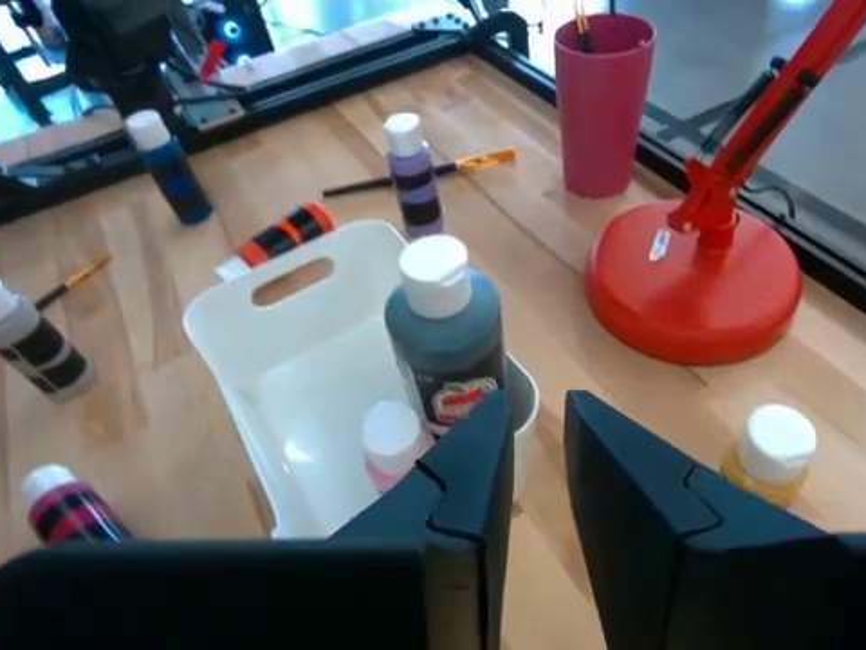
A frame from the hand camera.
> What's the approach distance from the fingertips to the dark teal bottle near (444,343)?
12.0cm
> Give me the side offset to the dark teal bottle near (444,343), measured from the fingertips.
3.1cm to the left
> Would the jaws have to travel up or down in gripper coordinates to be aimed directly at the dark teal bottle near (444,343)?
down
